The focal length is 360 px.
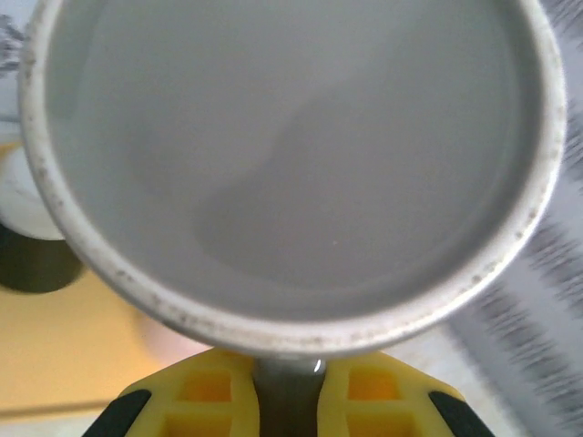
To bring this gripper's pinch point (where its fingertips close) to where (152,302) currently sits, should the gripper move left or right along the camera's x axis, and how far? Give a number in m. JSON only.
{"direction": "left", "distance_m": 0.019}

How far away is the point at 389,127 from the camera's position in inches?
2.37

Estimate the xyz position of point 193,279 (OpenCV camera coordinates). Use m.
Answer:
(-0.013, 0.008, 0.053)

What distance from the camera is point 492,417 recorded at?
1.866 ft

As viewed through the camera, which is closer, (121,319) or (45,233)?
(45,233)

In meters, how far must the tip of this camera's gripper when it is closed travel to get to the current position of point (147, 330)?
0.284

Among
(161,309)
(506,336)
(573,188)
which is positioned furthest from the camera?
(506,336)

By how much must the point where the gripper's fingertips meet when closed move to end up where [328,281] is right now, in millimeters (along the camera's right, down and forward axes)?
(6, -25, -39)

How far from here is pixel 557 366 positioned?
601mm

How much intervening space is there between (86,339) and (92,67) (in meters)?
0.307

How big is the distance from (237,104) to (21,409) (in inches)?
11.85

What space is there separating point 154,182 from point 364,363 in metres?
0.054

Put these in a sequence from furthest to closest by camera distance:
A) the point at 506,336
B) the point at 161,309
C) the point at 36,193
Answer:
the point at 506,336
the point at 36,193
the point at 161,309

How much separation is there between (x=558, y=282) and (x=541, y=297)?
0.037 metres

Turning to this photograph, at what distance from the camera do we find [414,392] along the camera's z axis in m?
0.062

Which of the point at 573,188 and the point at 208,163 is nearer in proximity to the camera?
the point at 208,163

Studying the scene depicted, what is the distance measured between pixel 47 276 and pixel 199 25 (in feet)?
0.957

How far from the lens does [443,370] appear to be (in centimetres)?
57.2

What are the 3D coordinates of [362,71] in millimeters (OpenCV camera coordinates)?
(13, -26, 61)

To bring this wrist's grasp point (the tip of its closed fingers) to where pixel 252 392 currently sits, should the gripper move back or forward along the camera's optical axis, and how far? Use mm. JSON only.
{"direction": "back", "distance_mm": 31}

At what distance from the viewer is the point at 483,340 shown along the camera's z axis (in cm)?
67.3

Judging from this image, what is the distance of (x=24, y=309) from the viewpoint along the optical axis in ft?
0.944

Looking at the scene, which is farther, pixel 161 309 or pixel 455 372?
pixel 455 372

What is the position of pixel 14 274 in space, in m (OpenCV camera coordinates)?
(-0.207, 0.040, 0.270)

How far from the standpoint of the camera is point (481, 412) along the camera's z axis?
0.558 m

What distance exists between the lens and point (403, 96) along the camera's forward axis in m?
0.061
